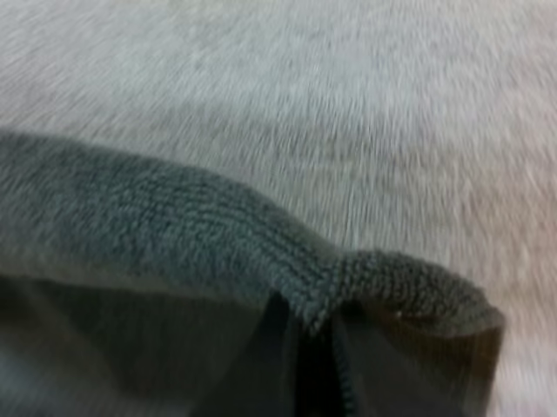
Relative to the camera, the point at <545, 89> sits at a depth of 0.228 m.
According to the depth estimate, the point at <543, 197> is 0.225 m from the camera.
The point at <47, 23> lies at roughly 0.320 m from the camera.
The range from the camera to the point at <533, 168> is 0.227 m.
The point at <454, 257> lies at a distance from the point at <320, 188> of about 0.069 m.
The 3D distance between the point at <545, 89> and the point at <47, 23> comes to 0.277 m.
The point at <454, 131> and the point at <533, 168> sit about 0.036 m from each other.
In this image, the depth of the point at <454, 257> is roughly 0.234 m.
